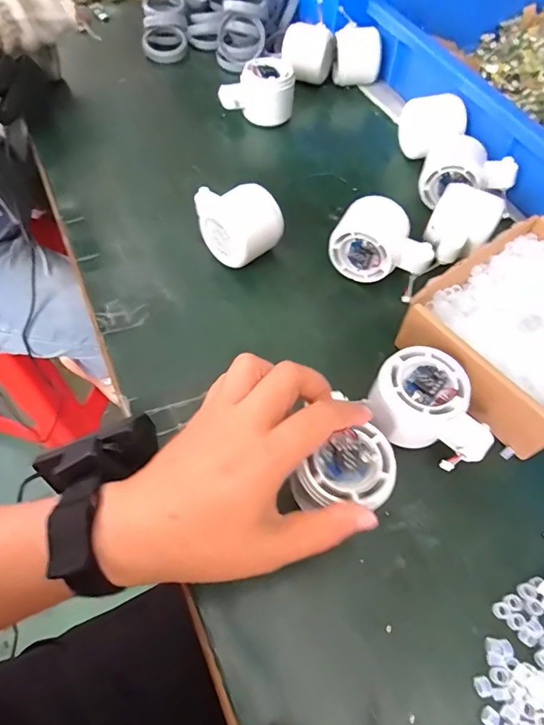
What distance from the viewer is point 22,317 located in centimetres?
57.4

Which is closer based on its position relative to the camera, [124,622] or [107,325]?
[107,325]

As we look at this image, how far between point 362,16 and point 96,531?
689 mm

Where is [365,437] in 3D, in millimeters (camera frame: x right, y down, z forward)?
(57, 46, 270)

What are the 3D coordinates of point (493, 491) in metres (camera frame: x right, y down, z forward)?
(0.155, 0.090, 0.309)

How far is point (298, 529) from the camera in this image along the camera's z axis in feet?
0.747

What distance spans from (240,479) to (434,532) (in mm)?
151

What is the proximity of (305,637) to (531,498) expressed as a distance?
0.592 feet

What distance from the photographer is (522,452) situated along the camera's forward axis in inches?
12.33

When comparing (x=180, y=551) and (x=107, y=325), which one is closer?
(x=180, y=551)

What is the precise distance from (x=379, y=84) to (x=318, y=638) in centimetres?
62.9

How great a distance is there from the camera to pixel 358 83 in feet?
1.876

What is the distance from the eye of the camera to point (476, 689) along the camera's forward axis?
24.3cm

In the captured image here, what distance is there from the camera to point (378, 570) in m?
0.277

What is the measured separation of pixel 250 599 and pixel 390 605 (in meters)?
0.085

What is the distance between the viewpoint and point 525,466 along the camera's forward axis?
1.040 feet

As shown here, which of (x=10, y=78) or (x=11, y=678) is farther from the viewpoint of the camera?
(x=10, y=78)

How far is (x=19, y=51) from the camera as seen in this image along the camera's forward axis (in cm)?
46.5

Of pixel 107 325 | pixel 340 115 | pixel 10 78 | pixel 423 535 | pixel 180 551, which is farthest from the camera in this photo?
pixel 340 115

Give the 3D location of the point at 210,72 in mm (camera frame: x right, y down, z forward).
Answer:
(-83, -396, 610)

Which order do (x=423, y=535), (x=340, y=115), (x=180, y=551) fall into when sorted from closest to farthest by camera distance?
(x=180, y=551) → (x=423, y=535) → (x=340, y=115)

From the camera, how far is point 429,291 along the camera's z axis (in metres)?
0.335
